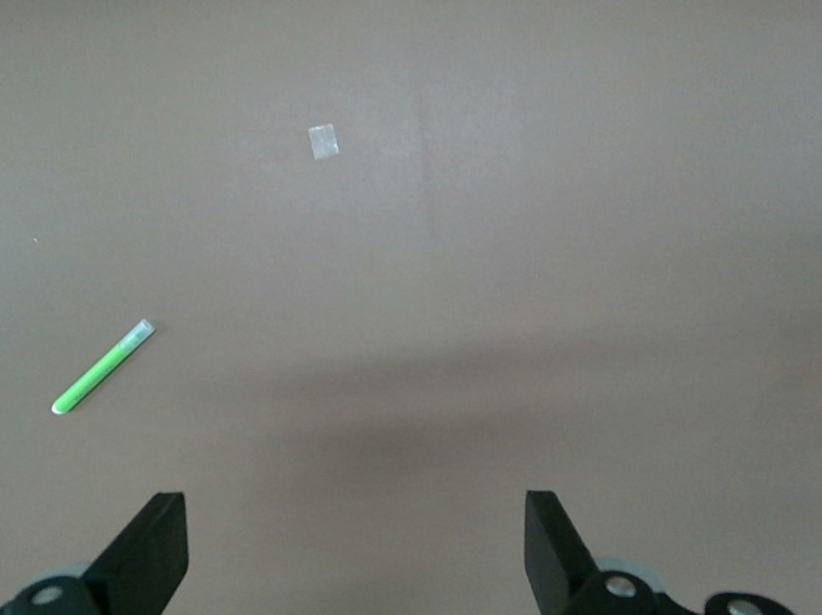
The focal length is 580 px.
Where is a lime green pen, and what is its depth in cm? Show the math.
Pixel: (116, 354)
Edge pixels: (55, 412), (149, 324)
Span in the image = √((149 - 55)² + (412 - 324)²) = 129 px
True span ≈ 13.1 cm
Depth = focal length × true span / span in the image = 580 × 13.1 / 129 = 58.9 cm
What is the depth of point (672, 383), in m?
0.560
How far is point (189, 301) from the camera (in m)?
0.568
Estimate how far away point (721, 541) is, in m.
0.574
